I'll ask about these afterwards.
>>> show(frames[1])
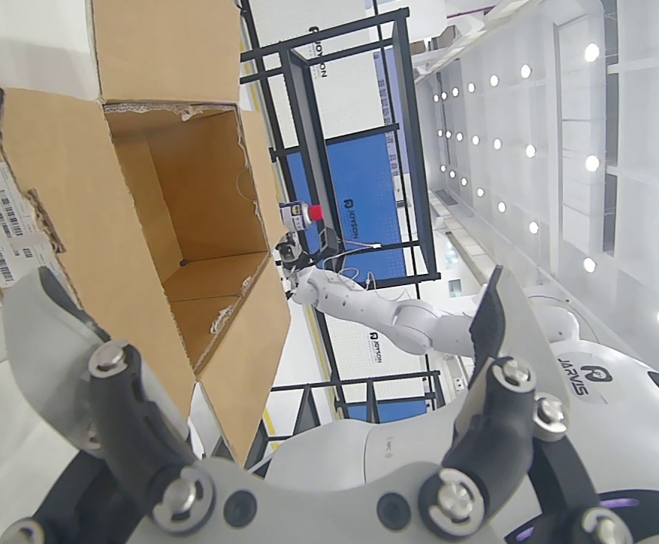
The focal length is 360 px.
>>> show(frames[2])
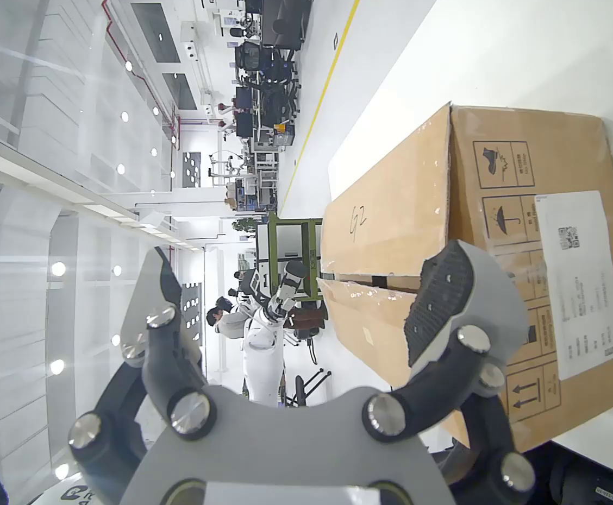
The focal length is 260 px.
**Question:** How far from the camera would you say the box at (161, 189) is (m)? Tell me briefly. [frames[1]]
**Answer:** Approximately 0.54m.

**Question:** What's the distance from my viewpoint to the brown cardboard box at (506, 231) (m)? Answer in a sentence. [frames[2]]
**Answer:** It's roughly 0.17m from the lens.

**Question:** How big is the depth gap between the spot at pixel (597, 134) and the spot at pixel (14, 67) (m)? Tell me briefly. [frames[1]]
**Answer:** By about 3.97m.

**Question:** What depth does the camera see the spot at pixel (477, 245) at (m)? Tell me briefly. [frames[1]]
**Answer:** Approximately 6.21m.

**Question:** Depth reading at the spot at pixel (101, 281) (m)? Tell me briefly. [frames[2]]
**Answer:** 4.75m, roughly.

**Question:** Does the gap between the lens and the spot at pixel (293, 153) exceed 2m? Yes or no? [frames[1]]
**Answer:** yes

